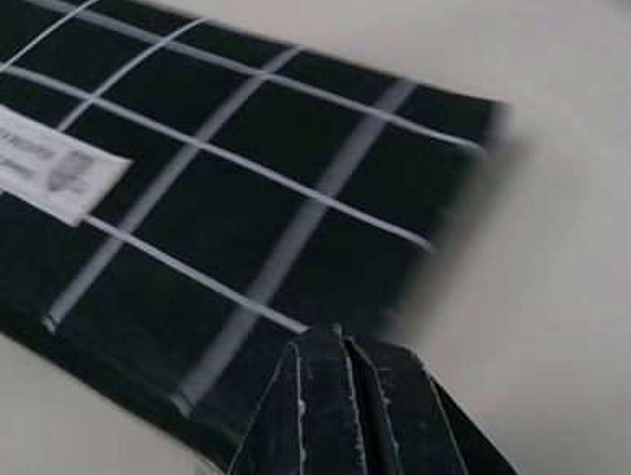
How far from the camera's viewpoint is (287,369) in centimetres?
7.6

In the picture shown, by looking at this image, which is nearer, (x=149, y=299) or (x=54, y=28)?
(x=149, y=299)

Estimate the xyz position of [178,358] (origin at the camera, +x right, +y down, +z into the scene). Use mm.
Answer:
(-32, 28, 149)

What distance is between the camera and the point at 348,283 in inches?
6.17

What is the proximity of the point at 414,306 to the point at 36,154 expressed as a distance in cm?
11.8

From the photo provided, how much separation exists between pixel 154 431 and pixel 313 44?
14.2cm

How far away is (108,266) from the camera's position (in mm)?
164

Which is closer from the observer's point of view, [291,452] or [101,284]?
[291,452]

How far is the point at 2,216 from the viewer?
0.175 metres

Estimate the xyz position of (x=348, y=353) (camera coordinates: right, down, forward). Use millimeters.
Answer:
(4, 15, 80)

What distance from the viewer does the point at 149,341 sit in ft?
0.497

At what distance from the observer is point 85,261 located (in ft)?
0.541

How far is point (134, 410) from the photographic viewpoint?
14.7 cm

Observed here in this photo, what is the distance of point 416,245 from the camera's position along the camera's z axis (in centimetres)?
17.1

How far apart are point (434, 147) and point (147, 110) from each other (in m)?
0.088

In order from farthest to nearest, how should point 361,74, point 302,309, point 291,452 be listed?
1. point 361,74
2. point 302,309
3. point 291,452

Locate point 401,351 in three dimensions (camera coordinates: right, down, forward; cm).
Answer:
(1.1, 1.4, 7.9)

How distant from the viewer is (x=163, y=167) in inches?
7.28

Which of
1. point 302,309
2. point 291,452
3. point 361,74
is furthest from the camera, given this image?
point 361,74

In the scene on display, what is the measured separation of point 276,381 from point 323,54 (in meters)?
0.163

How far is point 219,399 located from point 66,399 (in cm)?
4.1

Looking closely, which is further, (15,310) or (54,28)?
(54,28)

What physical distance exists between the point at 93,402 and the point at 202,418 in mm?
32
